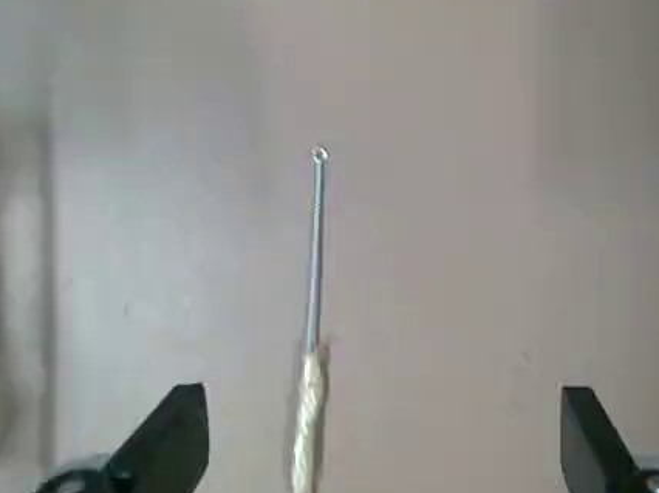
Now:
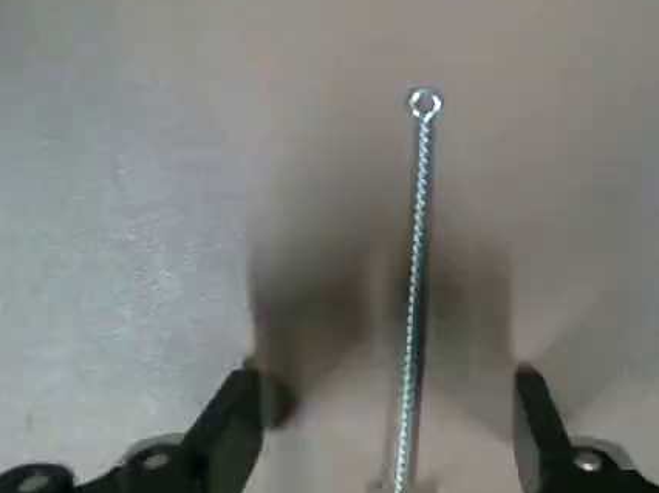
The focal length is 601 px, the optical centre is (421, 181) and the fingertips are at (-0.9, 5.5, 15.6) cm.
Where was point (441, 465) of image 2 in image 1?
[337, 331]
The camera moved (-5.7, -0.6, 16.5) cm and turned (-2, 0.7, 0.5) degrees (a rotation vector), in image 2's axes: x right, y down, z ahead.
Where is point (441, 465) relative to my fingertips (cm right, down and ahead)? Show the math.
In image 1: (337, 331)
Lens distortion: small
Corrected for the turn = (337, 331) rotated by (2, -0.7, -0.5) degrees = (331, 310)
Parallax in y = 310 − 465 = -155 px
Pixels from centre = 310 − 181 = 129 px
Depth = (focal length × move down − pixels from centre × move ahead) ÷ parallax = (601 × (-0.6) − 129 × 16.5) ÷ (-155) = (-360.6 − 2128.5) ÷ (-155) = -2489.1 ÷ (-155) = 16.1 cm
Right of the camera = (x − centre x) × depth ÷ focal length = (441 − 421) × 16.1 ÷ 601 = 0.5 cm
Down from the camera = (y − centre y) × depth ÷ focal length = (465 − 181) × 16.1 ÷ 601 = 7.6 cm
From the fingertips = (right, down, depth) − fingertips = (0.5, 7.6, 16.1) − (-0.9, 5.5, 15.6) = (1.4, 2.1, 0.5) cm
If I closed now, would that point be between the fingertips? no
